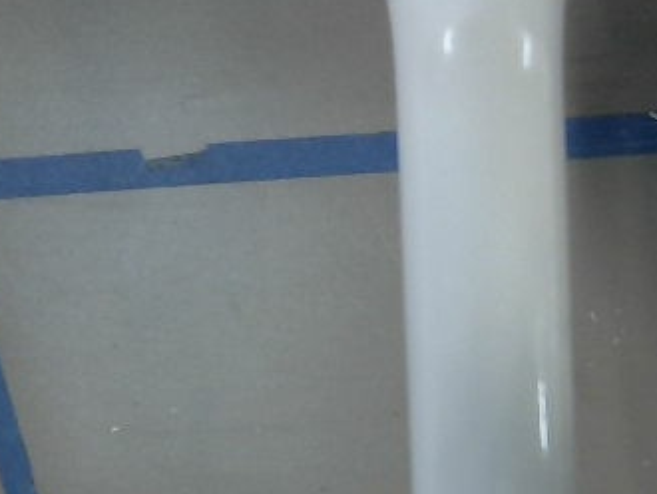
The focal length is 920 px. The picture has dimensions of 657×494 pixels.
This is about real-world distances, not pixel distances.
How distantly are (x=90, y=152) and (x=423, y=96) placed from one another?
0.416 feet

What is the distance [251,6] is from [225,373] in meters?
0.10

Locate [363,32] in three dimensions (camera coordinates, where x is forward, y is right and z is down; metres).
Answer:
(0.207, 0.008, -0.048)

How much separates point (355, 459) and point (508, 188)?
15.3cm

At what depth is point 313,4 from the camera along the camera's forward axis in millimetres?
206

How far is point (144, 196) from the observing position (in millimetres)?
229

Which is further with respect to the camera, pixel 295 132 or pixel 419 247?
pixel 295 132

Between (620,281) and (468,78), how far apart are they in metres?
0.12

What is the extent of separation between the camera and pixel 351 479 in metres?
0.26

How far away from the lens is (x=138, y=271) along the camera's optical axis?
0.781 ft

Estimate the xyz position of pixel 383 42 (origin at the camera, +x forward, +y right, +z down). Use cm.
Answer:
(20.7, 1.2, -4.6)

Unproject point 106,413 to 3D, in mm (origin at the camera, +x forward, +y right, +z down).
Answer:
(257, -60, 45)

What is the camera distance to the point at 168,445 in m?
0.26

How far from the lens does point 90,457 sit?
26.4 cm

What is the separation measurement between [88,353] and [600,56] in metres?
0.15

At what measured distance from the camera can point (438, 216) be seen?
120 mm

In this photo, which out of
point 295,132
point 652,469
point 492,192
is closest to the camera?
point 492,192

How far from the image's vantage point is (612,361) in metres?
0.23

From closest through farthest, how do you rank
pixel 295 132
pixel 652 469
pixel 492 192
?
pixel 492 192 < pixel 295 132 < pixel 652 469

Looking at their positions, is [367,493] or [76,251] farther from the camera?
[367,493]

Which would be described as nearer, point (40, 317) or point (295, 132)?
point (295, 132)

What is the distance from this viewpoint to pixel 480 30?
0.12 m

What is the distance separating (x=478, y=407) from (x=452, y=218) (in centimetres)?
2.5
